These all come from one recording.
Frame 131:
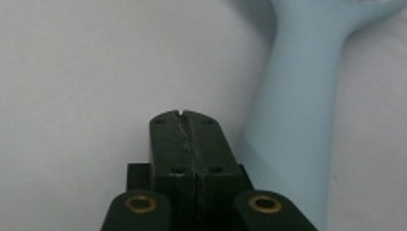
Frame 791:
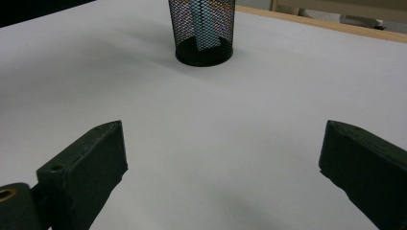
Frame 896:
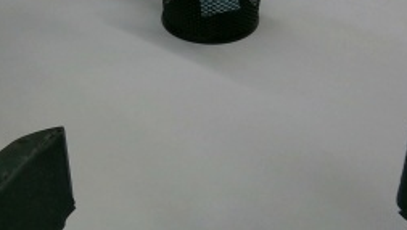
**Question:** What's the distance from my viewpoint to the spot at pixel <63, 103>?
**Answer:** about 22.4 cm

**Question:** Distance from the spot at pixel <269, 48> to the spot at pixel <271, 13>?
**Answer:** about 5.7 cm

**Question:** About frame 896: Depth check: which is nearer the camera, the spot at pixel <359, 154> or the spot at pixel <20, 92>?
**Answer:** the spot at pixel <359, 154>

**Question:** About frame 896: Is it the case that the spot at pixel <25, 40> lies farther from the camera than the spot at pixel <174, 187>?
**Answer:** yes

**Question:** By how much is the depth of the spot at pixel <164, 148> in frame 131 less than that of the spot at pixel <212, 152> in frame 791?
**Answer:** 9.4 cm

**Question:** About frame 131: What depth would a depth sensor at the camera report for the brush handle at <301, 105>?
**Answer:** about 9.8 cm

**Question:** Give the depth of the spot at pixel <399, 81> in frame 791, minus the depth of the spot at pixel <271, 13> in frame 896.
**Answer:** -7.9 cm

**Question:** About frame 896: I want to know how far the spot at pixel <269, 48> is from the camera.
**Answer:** about 27.1 cm

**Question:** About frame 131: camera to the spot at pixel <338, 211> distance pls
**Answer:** about 12.2 cm

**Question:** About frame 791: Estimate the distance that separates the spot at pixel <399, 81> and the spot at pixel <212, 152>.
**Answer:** about 22.9 cm

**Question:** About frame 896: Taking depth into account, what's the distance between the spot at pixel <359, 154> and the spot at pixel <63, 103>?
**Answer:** about 18.2 cm

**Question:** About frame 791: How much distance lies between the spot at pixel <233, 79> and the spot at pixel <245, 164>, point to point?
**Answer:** about 11.9 cm

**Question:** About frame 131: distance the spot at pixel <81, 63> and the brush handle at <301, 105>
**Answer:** about 7.1 cm

